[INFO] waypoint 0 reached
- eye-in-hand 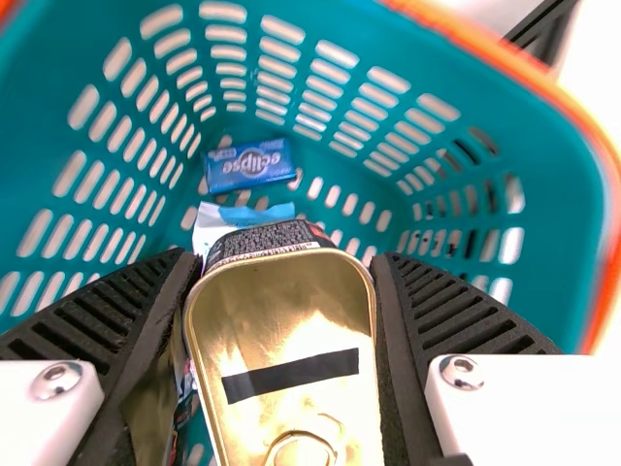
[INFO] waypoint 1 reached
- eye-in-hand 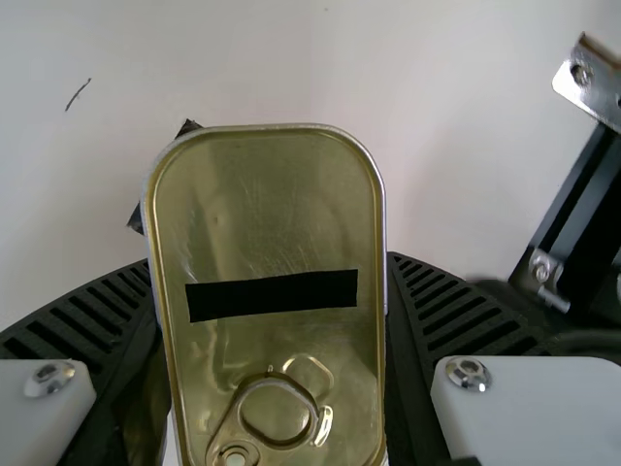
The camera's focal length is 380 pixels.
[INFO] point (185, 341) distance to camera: 95 mm
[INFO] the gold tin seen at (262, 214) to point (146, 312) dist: 38 mm
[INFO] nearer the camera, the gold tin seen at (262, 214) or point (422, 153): the gold tin seen at (262, 214)
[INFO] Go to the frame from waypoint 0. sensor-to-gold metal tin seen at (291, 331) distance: 108 mm
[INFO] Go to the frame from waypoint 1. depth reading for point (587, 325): 251 mm
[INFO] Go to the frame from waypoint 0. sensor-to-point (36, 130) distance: 161 mm
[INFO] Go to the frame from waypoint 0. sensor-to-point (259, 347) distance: 107 mm
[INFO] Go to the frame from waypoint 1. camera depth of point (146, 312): 95 mm
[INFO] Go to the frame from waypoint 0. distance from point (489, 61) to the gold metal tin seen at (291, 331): 161 mm
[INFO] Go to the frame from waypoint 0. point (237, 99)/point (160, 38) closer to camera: point (160, 38)
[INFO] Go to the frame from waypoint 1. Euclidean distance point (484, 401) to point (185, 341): 69 mm
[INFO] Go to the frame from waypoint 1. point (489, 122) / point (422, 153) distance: 47 mm
